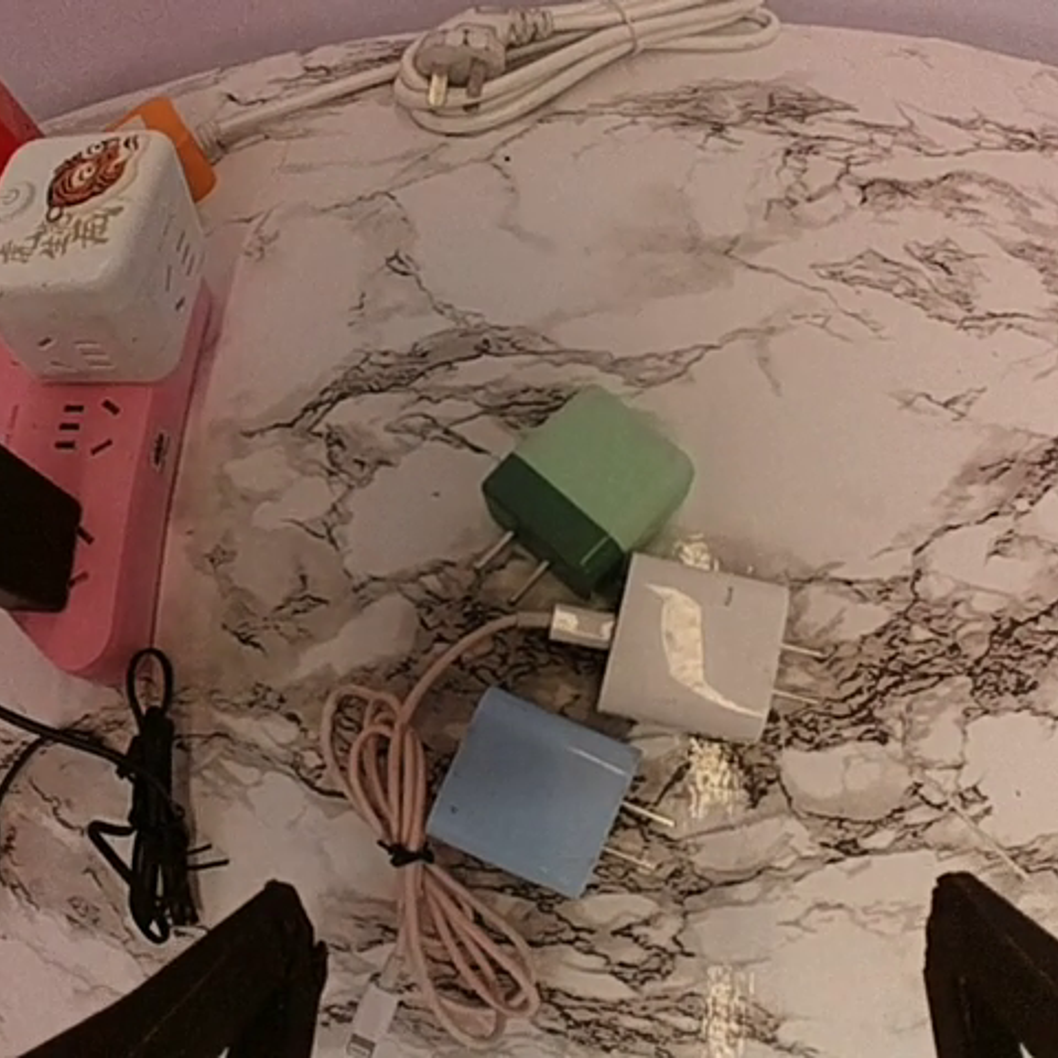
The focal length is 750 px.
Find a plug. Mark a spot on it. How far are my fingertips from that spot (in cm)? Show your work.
Where the fingertips would meet: pixel (620, 932), depth ≈ 9.3 cm
Plug: pixel (591, 483), depth ≈ 19.5 cm
Forward = object depth - fingertip depth = 19.5 - 9.3 = 10.2 cm
Right of the fingertips ≈ -0.7 cm
Down from the fingertips ≈ -6.9 cm
Straight-line distance = √(forward² + right² + down²) = √(10.2² + (-0.7)² + (-6.9)²) = 12.3 cm
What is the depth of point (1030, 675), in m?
0.208
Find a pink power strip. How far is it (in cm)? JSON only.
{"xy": [106, 441], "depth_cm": 19.1}
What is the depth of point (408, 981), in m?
0.180
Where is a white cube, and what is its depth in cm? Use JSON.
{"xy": [82, 263], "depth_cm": 14.6}
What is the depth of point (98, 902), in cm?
18.1
